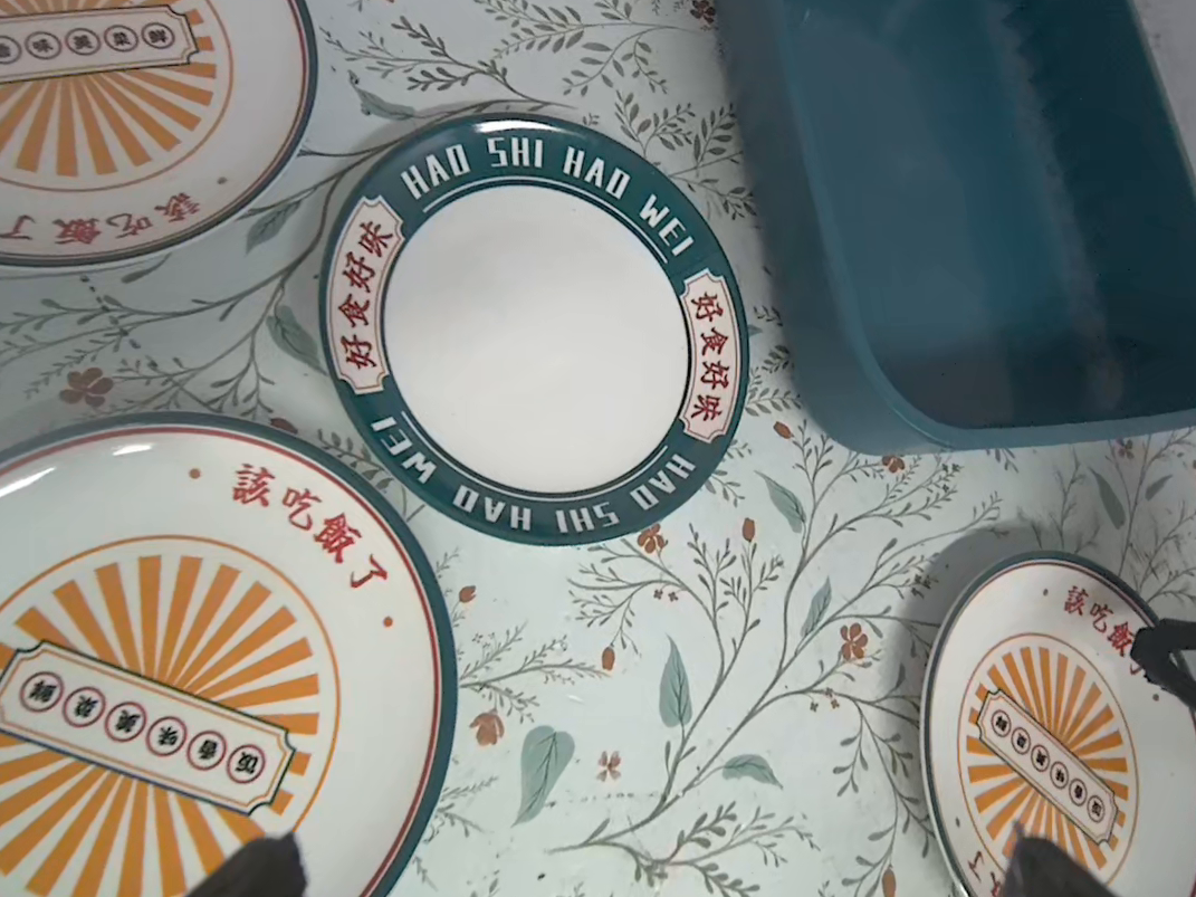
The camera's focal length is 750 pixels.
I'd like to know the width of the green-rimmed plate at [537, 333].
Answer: 7.0 inches
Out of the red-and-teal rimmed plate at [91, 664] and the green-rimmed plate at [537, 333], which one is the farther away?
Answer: the green-rimmed plate
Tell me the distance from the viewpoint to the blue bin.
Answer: 16.9 inches
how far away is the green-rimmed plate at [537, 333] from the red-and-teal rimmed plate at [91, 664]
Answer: 7.6 inches
